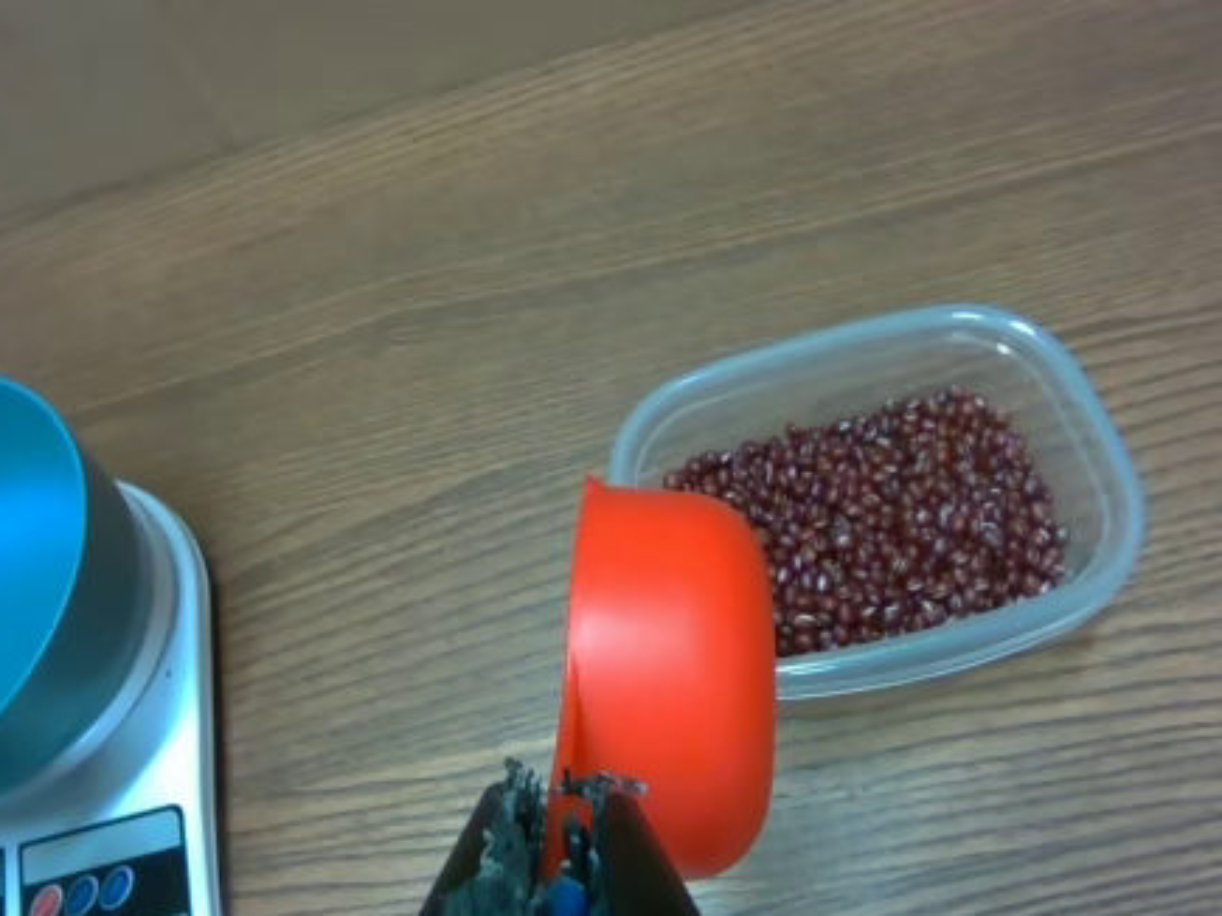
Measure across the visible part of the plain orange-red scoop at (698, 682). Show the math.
Physical span ≈ 2.7 cm
Opposite edges: (568, 670), (774, 690)
Apparent span = sqrt((774 - 568)^2 + (690 - 670)^2) = 207 px
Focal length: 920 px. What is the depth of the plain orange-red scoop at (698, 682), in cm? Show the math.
Depth = focal length * physical span / apparent span = 920 * 2.7 / 207 = 12.0 cm
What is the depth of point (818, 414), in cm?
33.9
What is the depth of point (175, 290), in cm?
48.6
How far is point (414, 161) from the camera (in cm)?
49.5
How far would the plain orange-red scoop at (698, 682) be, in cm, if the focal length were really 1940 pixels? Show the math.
Depth = focal length * physical span / apparent span = 1940 * 2.7 / 207 = 25.3 cm
